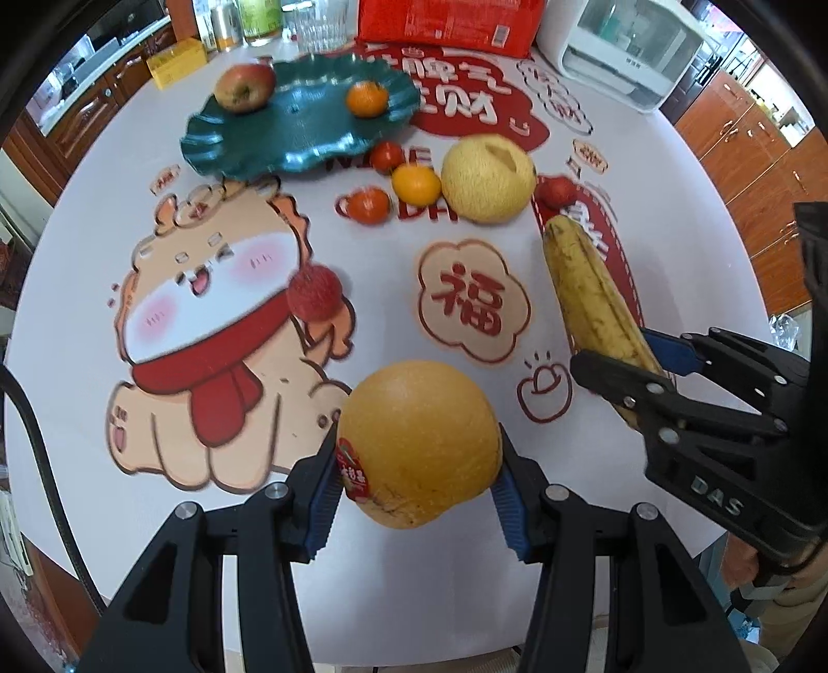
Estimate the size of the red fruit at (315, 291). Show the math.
Physical size ≈ 3.3 cm
Edges: (286, 293), (342, 291)
Size in the image = √((342 − 286)² + (293 − 291)²) = 56 px
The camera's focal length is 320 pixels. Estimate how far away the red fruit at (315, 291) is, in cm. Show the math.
Distance = focal length × physical size ÷ size in the image = 320 × 3.3 ÷ 56 = 18.9 cm
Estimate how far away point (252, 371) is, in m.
0.18
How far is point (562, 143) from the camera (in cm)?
27.9
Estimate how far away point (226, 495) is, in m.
0.16
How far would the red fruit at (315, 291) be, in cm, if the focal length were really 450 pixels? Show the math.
Distance = focal length × physical size ÷ size in the image = 450 × 3.3 ÷ 56 = 26.5 cm
